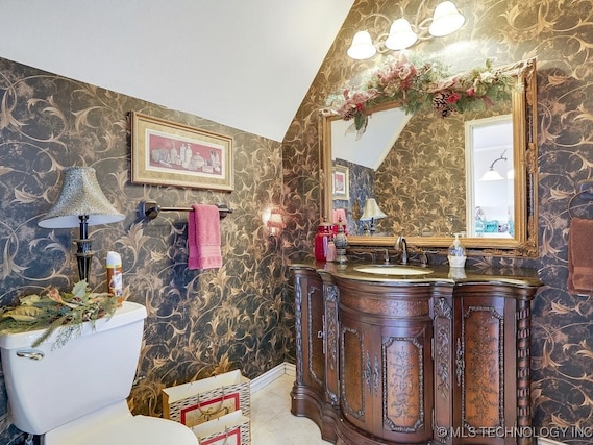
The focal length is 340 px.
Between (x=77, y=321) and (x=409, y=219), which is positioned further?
(x=409, y=219)

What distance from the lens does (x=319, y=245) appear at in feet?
7.42

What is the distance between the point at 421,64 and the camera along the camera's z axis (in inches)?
75.5

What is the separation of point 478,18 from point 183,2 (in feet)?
5.20

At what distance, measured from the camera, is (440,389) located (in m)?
1.59

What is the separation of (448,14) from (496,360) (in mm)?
1821

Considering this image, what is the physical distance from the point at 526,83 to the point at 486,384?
1500 mm

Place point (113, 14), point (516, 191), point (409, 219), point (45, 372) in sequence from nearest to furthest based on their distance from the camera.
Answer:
point (45, 372) < point (113, 14) < point (516, 191) < point (409, 219)

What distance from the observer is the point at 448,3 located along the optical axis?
6.16ft

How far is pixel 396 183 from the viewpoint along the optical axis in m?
2.15

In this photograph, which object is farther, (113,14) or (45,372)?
(113,14)

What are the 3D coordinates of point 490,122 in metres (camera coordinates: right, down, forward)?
(1.05, -0.54, 1.84)

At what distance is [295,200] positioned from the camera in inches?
102

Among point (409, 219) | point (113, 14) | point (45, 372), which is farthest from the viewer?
point (409, 219)

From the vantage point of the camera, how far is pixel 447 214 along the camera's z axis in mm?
1977

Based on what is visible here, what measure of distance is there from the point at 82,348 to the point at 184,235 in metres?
0.82

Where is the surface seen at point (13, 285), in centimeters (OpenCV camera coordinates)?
(-115, 25, 135)

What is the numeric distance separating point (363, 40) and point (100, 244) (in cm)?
195

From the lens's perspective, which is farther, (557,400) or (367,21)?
(367,21)

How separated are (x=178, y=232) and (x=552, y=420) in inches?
86.0

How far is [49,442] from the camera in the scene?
1.24 metres

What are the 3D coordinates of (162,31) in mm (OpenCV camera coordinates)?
(-649, -921, 1624)

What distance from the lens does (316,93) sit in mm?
2495
